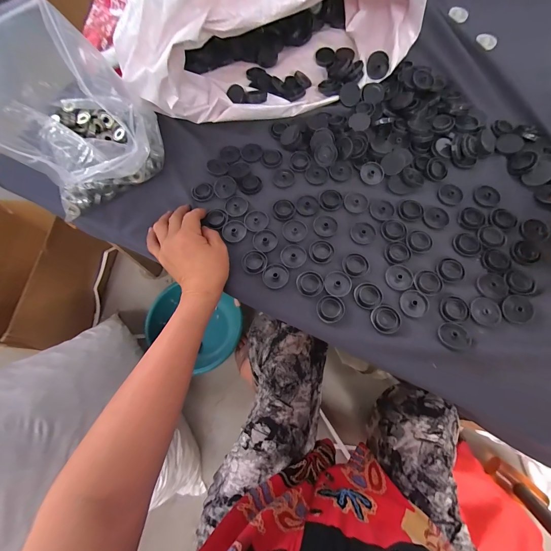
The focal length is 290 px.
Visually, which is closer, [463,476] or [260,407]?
[260,407]

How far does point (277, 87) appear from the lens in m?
0.477

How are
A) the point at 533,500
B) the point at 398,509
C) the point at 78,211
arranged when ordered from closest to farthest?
1. the point at 398,509
2. the point at 78,211
3. the point at 533,500

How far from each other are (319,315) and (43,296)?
75.1cm

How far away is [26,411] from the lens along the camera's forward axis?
0.467 metres

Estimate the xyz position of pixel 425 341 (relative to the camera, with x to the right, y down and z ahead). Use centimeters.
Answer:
(17.4, 7.6, 33.8)

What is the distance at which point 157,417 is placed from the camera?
27.3cm

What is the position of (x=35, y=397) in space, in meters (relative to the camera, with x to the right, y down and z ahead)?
(-0.403, 0.204, 0.489)

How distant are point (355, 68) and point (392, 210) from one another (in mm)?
262

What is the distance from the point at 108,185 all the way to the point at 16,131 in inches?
4.83

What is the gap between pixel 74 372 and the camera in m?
0.541

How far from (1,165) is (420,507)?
2.716ft

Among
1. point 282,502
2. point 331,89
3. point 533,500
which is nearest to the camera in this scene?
point 282,502

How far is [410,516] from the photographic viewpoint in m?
0.350

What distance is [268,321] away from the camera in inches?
17.27

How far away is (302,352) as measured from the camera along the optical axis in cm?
40.5

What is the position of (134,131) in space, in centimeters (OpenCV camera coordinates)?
(-17.3, -17.7, 35.6)

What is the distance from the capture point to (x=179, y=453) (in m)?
0.637

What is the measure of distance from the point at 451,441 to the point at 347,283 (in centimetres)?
25.0

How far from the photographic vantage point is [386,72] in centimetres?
47.8

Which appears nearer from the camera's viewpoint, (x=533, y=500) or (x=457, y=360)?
(x=457, y=360)

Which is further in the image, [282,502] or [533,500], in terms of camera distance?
[533,500]

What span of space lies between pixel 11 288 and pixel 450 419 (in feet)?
3.580
